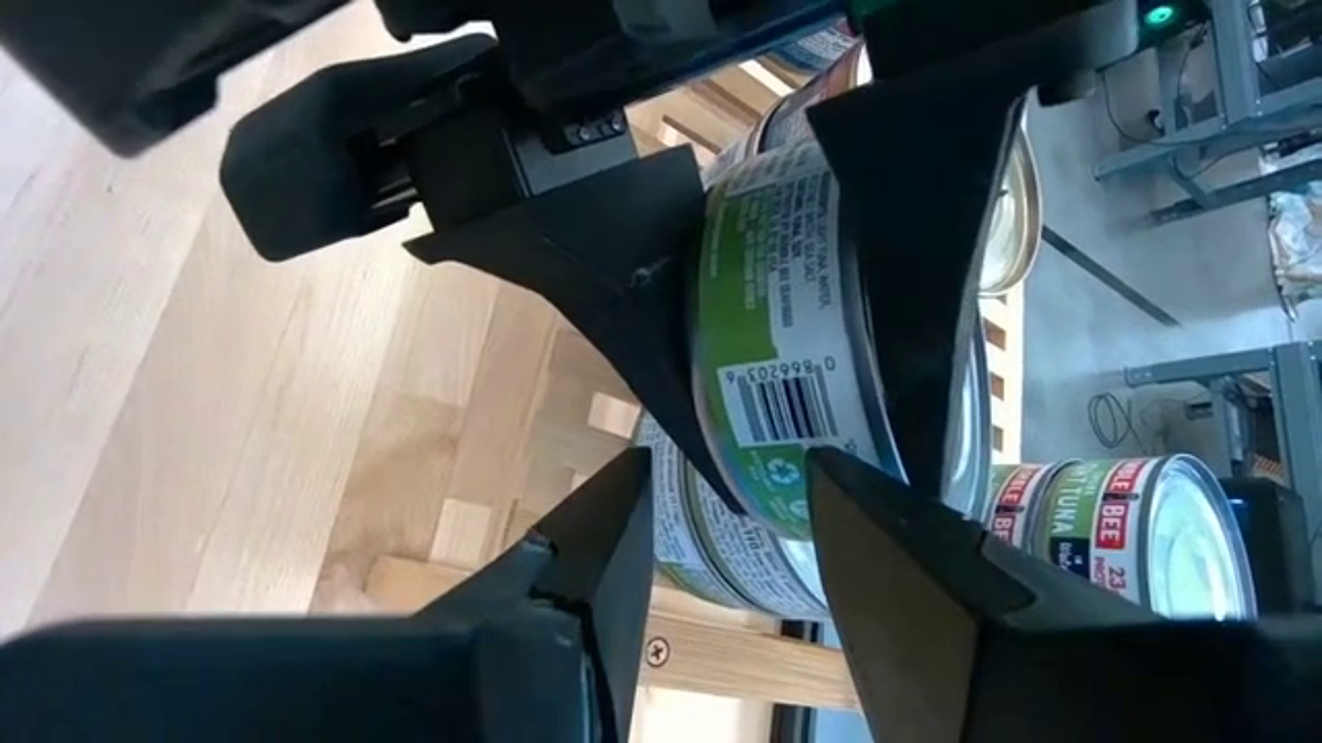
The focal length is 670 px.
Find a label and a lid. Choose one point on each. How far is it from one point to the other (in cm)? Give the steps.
Label: pixel (781, 401), depth ≈ 11.7 cm
Lid: pixel (1201, 585), depth ≈ 21.1 cm
Difference across the image ≈ 16.4 cm
Depth difference = 21.1 − 11.7 = 9.4 cm
Total distance = √(difference across the image² + depth difference²) = √(16.4² + 9.4²) = 18.9 cm
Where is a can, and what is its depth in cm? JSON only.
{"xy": [1137, 529], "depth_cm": 19.3}
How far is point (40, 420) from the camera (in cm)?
26.4
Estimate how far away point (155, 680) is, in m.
0.037
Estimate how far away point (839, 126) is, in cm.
9.1
